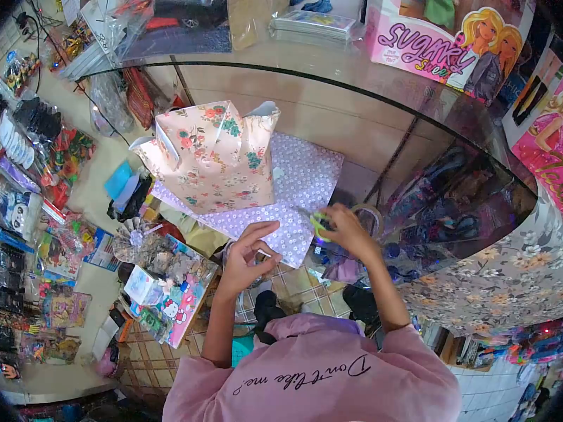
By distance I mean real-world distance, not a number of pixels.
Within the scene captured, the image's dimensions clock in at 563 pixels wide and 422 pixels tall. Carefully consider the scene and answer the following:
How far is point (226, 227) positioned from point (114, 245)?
60.1 centimetres

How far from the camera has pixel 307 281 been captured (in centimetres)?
144.5

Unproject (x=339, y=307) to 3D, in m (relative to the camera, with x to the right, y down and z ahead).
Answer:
(0.405, 0.673, 1.358)

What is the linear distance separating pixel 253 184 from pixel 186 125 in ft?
0.583

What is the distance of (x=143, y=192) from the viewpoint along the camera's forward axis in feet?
3.468

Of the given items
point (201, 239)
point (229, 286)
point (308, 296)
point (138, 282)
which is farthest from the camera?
point (308, 296)

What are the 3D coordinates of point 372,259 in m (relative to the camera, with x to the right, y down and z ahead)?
(0.163, 0.086, 0.357)

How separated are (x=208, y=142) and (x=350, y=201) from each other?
0.572 m

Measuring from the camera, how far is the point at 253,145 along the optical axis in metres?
0.327

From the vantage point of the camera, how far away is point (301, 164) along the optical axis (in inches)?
22.47

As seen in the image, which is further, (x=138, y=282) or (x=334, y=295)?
(x=334, y=295)

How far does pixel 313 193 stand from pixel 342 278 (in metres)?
0.455

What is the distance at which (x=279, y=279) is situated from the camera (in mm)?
1426

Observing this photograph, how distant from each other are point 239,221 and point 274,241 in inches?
3.98

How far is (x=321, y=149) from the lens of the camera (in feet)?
1.913

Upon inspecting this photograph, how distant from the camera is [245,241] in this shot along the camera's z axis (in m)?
0.340

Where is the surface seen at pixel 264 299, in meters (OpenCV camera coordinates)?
(-0.115, 0.591, 1.362)

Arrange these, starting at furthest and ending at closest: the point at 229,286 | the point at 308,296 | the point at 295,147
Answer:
the point at 308,296
the point at 295,147
the point at 229,286

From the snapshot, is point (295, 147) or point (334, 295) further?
point (334, 295)

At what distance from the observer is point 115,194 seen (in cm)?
103.0

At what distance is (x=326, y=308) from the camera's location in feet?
4.456

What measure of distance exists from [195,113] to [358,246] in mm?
348
